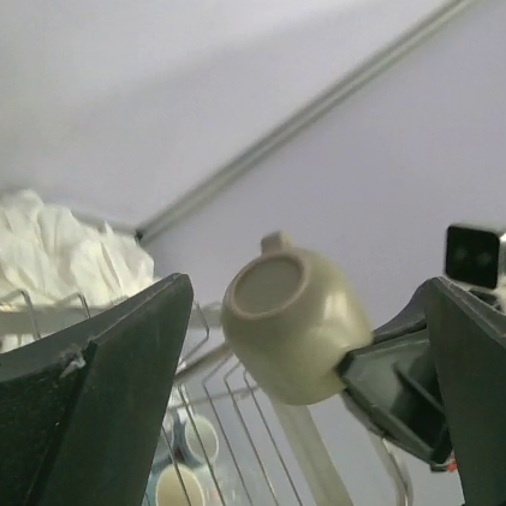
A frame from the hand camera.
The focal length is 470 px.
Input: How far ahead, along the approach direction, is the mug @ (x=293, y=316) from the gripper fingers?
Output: 1.7 centimetres
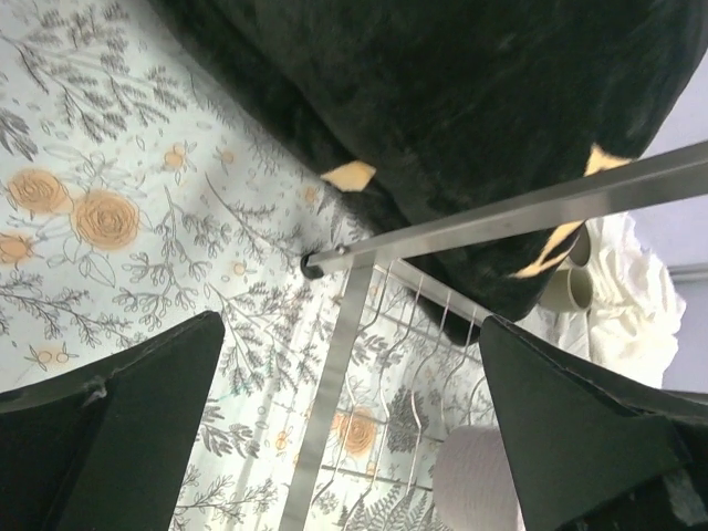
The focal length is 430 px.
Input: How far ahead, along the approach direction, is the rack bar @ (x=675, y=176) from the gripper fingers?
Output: 3.6 centimetres
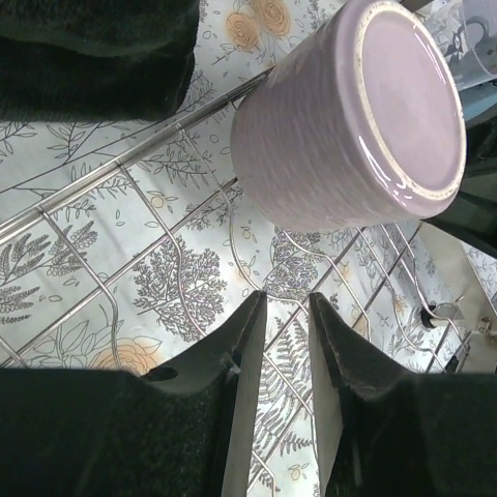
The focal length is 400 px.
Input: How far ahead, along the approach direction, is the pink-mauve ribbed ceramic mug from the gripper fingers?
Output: 5.0 centimetres
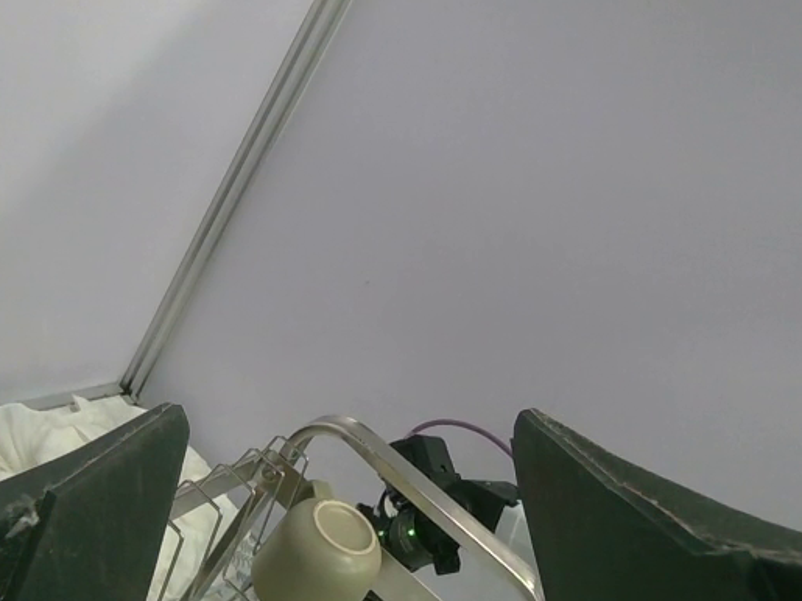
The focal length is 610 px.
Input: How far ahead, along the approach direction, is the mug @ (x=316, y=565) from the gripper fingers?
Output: 3.2 centimetres
